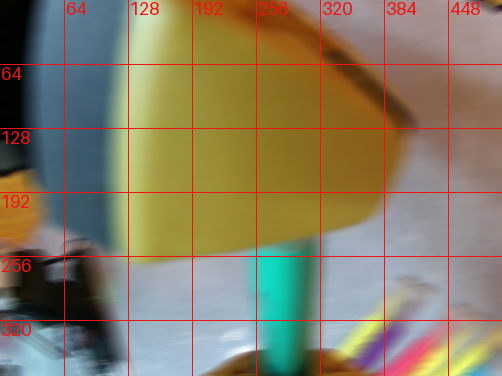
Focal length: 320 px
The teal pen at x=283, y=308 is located 35 millimetres from the end effector's fingertips.
